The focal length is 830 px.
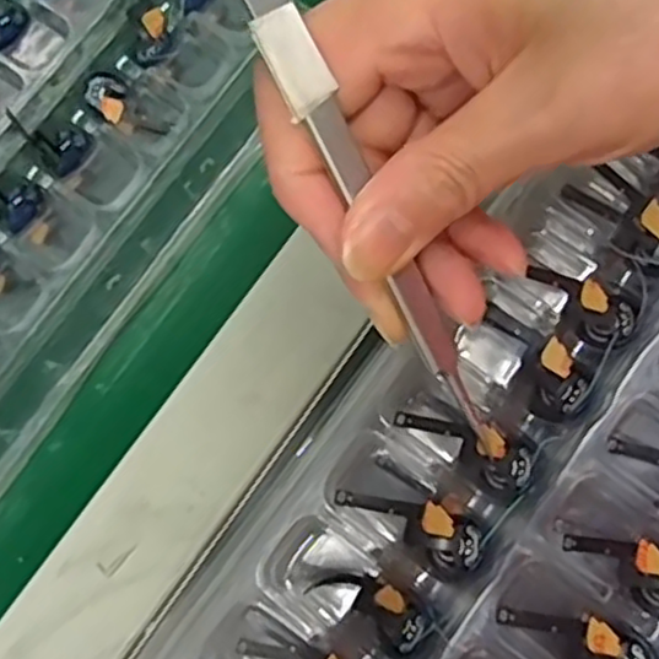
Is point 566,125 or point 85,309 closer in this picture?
point 566,125

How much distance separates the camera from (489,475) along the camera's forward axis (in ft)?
0.706

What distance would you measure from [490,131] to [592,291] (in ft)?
0.231

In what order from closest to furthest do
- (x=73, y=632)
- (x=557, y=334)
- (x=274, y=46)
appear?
1. (x=274, y=46)
2. (x=557, y=334)
3. (x=73, y=632)

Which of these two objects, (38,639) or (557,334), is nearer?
(557,334)

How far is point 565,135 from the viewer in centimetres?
16.9

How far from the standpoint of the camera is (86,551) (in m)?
0.282

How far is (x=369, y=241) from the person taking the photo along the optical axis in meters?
0.174

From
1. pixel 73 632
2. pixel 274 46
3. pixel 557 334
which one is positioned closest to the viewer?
pixel 274 46

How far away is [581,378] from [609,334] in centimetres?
1.5

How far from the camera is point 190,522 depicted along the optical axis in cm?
28.0

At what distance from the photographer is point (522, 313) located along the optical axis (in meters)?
0.219

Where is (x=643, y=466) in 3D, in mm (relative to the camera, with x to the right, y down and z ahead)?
(80, 35, 208)

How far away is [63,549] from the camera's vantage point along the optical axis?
0.284 m

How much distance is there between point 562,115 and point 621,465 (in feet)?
0.303

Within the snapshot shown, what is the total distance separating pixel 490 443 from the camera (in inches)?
8.47

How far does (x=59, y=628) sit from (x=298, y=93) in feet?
0.651

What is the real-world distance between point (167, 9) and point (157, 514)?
0.569ft

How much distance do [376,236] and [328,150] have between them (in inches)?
0.84

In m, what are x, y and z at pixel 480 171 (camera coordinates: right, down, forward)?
(0.032, -0.034, 0.174)

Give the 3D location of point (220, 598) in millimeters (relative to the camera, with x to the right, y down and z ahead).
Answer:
(-27, 67, 214)

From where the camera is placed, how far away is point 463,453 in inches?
8.44

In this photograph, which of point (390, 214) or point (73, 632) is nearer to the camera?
point (390, 214)
